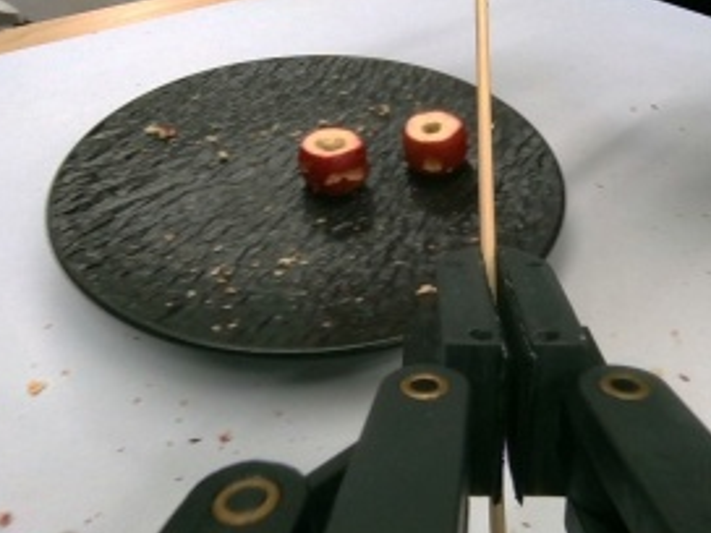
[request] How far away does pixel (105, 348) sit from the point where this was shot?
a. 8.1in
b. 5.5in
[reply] a
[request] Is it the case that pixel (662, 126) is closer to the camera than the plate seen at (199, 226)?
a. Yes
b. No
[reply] b
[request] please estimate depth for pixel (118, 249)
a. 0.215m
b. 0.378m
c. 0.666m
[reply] a
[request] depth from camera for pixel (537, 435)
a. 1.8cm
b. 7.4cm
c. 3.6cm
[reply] b
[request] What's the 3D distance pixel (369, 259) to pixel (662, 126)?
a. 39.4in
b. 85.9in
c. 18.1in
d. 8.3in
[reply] d
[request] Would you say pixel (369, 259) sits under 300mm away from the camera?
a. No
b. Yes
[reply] b
